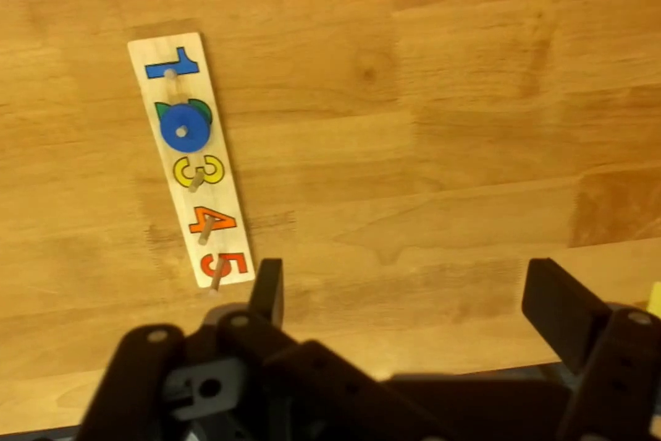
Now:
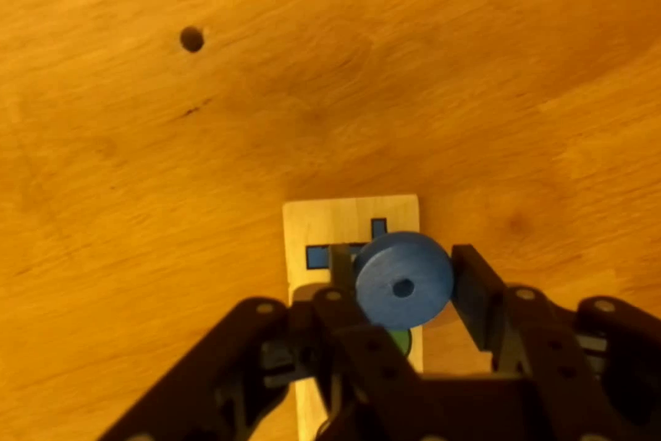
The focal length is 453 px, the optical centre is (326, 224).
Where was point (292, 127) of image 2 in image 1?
out of view
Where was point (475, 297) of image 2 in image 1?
on the gripper
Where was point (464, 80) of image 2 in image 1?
out of view
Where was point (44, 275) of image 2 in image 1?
[120, 38]
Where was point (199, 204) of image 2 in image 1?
[216, 19]
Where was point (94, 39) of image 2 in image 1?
out of view
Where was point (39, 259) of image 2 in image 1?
[119, 28]
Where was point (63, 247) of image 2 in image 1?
[134, 24]
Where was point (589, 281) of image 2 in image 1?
[407, 111]
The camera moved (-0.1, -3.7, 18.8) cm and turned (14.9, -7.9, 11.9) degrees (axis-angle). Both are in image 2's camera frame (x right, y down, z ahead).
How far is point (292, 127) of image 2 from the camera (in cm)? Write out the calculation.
Match in image 1: out of view, so can't triangulate
Depth ≈ 18.1 cm
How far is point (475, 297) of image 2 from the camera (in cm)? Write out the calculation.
Match in image 1: it moves with the camera, so can't triangulate
Depth ≈ 14.7 cm
